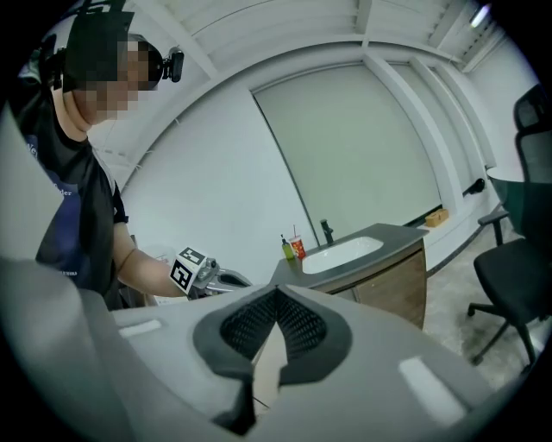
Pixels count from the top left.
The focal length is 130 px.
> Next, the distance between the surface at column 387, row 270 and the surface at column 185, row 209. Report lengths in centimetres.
166.6 cm
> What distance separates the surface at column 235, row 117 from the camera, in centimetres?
103.7 cm
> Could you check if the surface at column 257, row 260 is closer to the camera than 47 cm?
nope
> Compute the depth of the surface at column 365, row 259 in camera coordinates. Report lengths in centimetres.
46.6 cm
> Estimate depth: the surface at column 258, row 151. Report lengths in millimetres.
1013 mm
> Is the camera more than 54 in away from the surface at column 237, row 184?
nope
